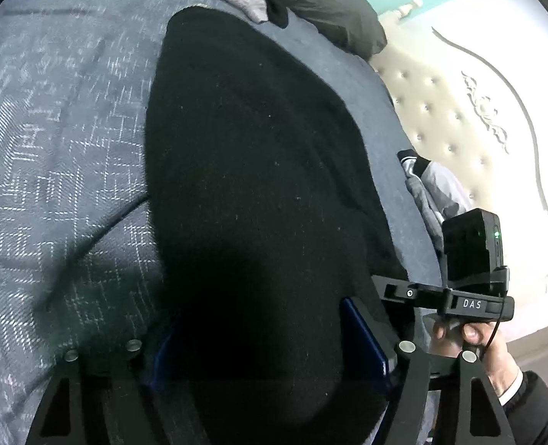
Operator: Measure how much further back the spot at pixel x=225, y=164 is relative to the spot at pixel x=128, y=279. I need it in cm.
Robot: 2.5 centimetres.
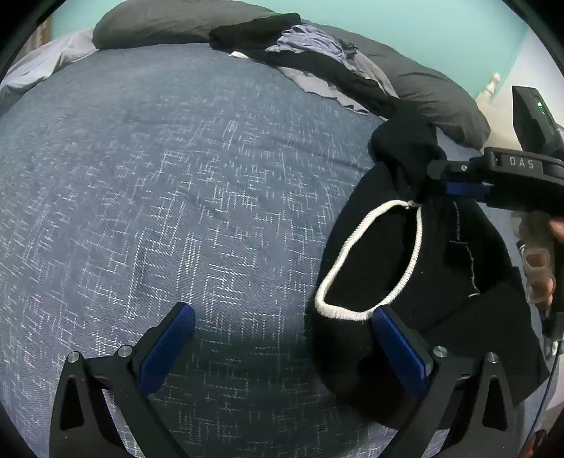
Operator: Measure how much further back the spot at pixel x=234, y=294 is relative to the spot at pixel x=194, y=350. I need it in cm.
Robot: 2.1 centimetres.
